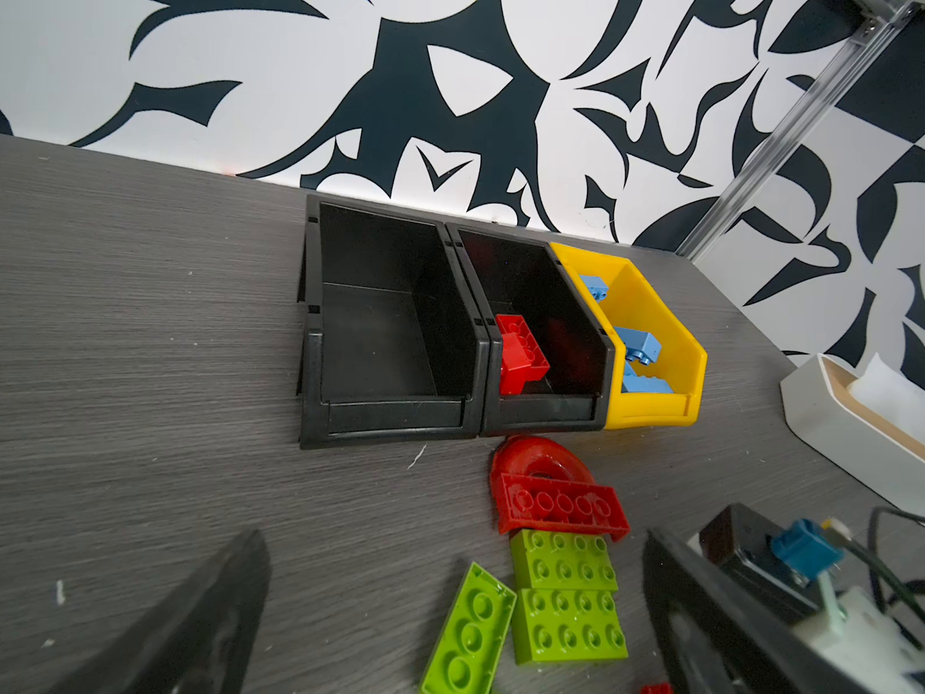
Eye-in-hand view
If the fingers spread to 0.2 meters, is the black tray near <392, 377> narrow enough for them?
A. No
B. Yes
B
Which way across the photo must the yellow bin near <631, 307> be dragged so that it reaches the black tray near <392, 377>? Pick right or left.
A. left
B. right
A
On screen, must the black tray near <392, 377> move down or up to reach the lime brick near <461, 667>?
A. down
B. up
A
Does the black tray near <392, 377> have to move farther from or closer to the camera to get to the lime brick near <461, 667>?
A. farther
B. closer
B
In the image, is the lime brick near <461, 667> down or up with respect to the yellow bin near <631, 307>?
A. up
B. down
B
